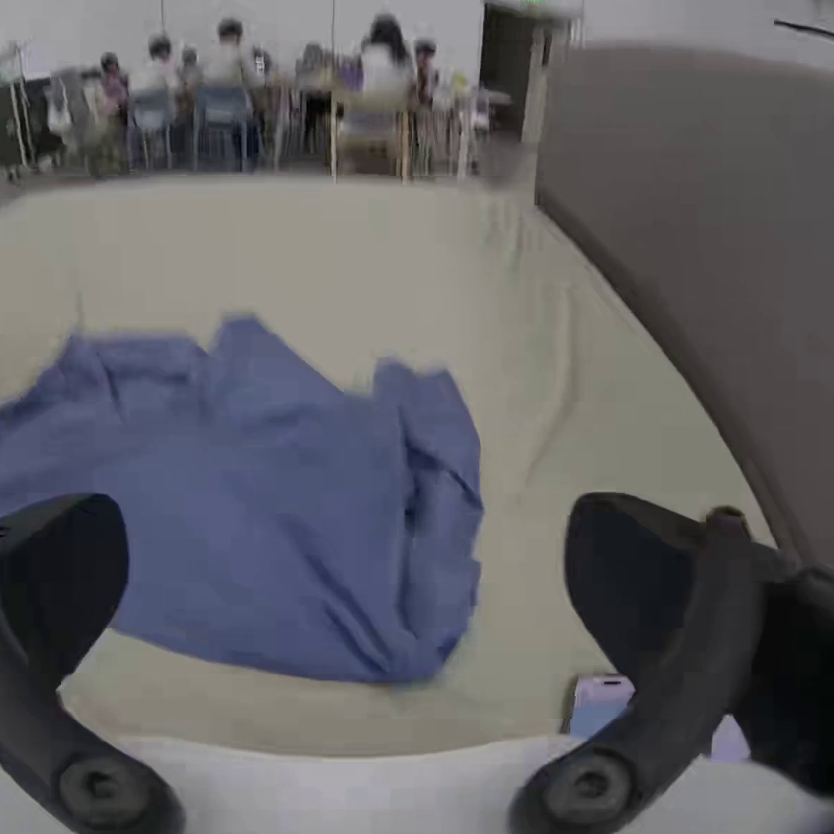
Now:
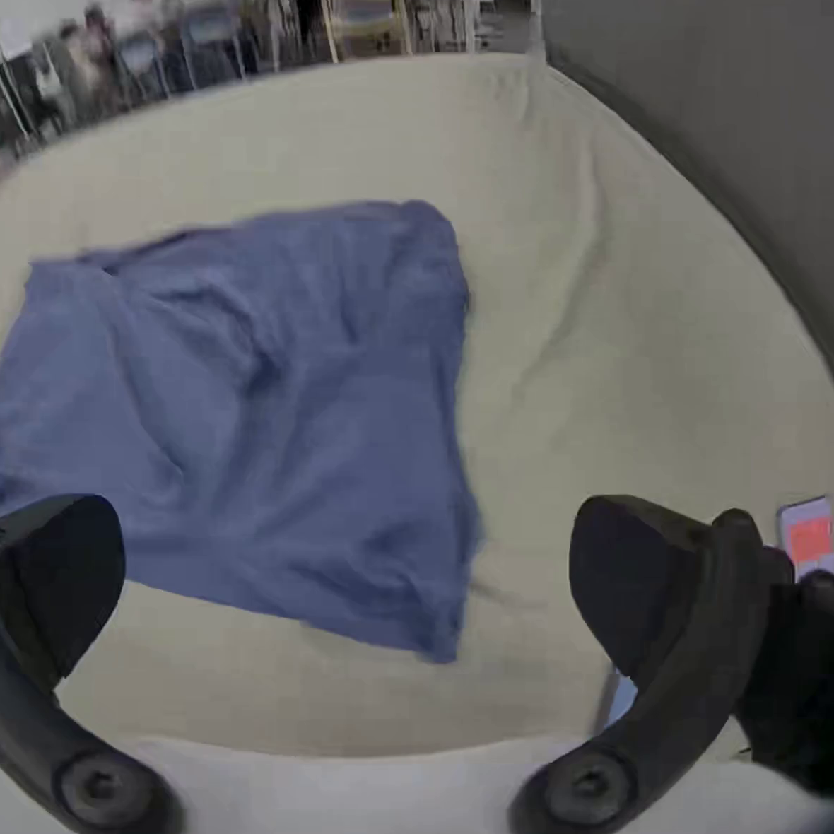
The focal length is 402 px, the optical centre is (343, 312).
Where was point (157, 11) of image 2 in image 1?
[173, 75]
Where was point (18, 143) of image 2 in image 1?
[15, 167]
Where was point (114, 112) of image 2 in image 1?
[115, 166]
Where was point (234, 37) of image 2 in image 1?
[243, 121]
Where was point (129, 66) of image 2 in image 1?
[138, 124]
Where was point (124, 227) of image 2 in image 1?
[118, 300]
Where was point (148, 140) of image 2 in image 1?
[149, 210]
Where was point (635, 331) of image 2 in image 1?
[594, 478]
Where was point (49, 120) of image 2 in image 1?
[49, 154]
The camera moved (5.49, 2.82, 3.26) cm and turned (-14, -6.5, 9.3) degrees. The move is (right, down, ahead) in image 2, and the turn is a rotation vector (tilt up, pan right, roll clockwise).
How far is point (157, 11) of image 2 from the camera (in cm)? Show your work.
In image 1: (173, 75)
Lens distortion: too large to triangulate
Estimated depth: about 259.5 cm
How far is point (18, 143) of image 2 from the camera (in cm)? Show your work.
In image 1: (15, 167)
Lens distortion: too large to triangulate
Estimated depth: about 378.5 cm
